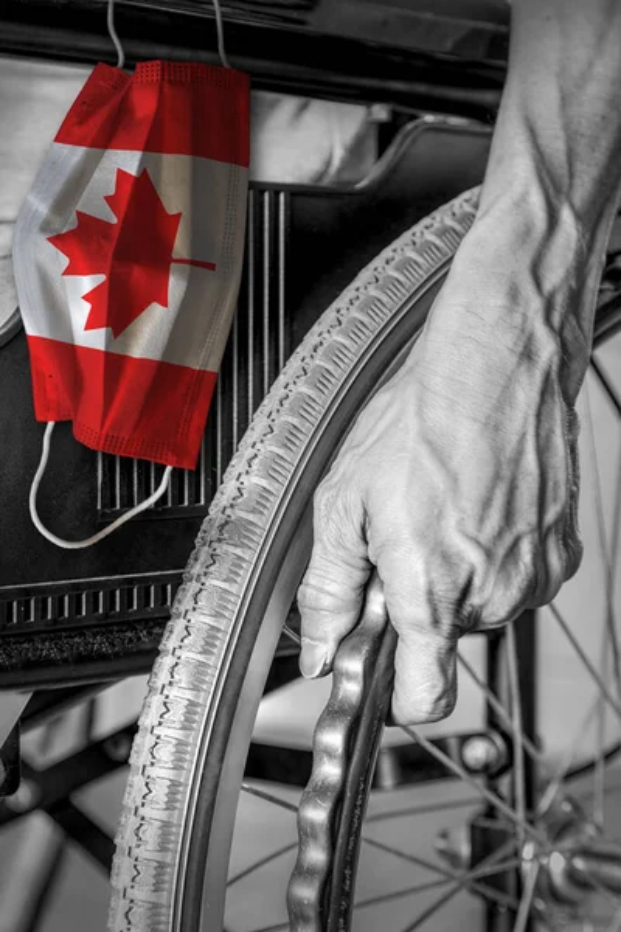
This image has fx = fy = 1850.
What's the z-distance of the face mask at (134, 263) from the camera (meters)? 0.779 m.
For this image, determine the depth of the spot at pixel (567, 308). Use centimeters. 71.9 cm.
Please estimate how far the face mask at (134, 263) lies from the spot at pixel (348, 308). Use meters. 0.092 m.
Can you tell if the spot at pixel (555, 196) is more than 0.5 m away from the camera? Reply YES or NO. YES.
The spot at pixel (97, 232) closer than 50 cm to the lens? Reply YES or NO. NO.
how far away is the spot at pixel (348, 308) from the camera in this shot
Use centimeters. 77.4 cm.
